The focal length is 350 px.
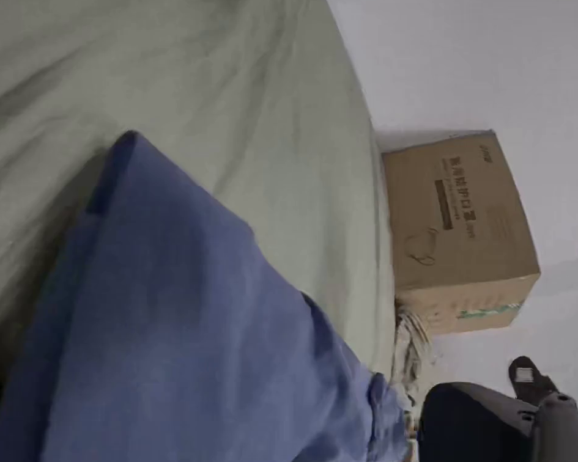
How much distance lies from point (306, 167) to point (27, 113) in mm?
257

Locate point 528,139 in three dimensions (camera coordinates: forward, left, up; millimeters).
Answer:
(1221, -1015, 366)

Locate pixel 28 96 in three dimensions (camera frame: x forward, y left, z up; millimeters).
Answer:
(75, 72, 39)

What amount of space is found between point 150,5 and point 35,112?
0.298ft

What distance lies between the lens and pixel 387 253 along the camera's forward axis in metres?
0.954

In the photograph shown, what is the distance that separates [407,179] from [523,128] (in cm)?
55.5

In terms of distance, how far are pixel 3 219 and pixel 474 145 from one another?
1.458m

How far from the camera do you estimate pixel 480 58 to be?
3.151ft

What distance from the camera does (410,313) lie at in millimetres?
1060

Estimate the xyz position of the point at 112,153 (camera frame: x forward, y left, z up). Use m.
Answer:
(0.103, 0.058, 0.026)

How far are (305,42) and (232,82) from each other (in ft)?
0.896

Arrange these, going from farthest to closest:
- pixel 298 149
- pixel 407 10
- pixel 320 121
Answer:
pixel 407 10
pixel 320 121
pixel 298 149

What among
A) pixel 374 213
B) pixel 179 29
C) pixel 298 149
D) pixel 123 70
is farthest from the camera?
pixel 374 213

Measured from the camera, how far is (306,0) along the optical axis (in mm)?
514

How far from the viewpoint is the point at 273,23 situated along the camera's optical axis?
302mm

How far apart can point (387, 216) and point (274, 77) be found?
918 millimetres

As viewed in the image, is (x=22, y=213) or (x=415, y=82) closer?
(x=22, y=213)

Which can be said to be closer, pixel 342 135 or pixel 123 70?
pixel 123 70

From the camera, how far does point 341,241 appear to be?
0.407 meters

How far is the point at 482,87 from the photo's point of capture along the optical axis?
1.054 m

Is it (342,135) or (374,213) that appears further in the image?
(374,213)

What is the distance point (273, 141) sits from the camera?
0.246 m

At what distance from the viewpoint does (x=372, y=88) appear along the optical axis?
111.8 centimetres
